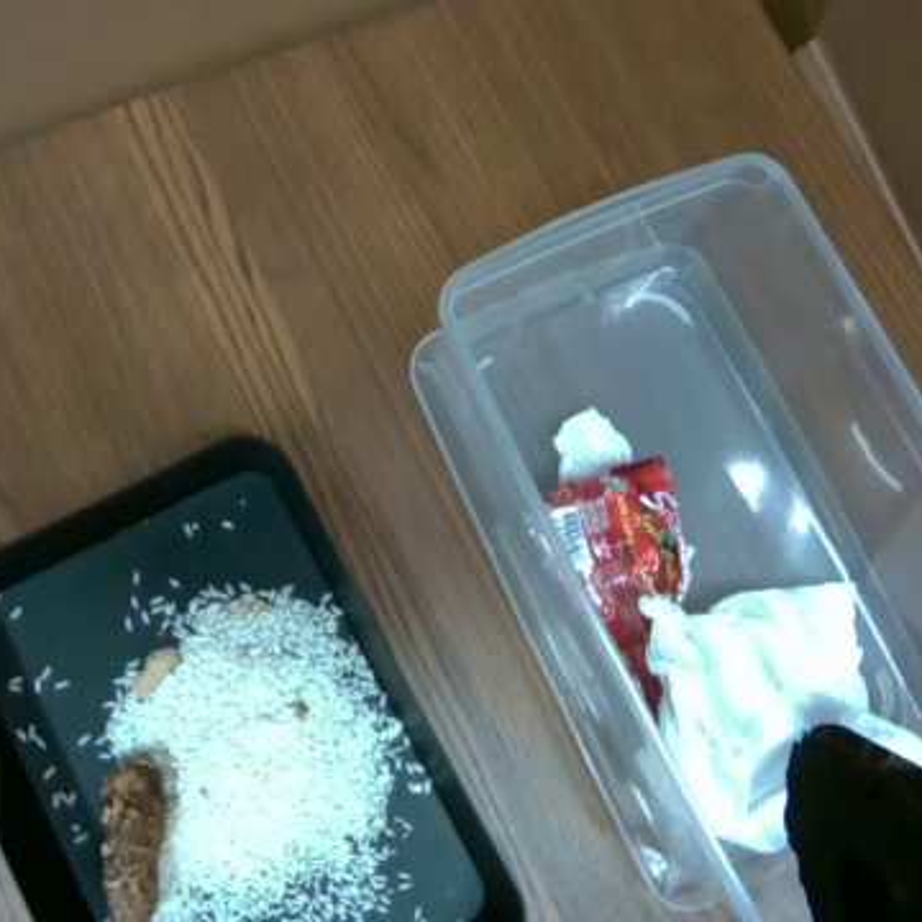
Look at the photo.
Q: Measure the gap from the fingertips to the black tray near 37,603. Roughly is fine. Write numbers in words.
A: fourteen inches
Q: How far must the jaws travel forward to reach the level of the tub near 805,385? Roughly is fine. Write numbers in words.
A: fourteen inches
Q: Side of the tub near 805,385 with respect to the end effector: left or right?
A: right
